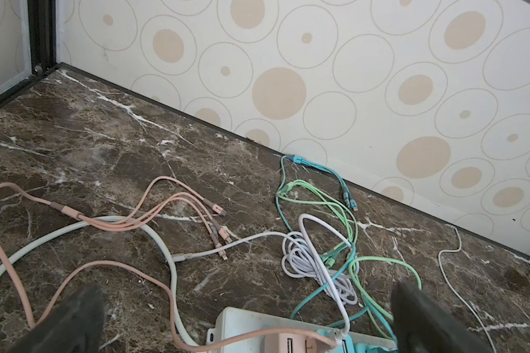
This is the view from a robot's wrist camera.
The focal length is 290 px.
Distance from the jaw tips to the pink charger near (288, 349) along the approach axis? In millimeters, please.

91

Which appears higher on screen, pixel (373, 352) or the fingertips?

the fingertips

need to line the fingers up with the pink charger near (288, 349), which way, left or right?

right

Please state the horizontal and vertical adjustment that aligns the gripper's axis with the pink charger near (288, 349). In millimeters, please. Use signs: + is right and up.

40, -189

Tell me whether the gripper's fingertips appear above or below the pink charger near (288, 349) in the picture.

above

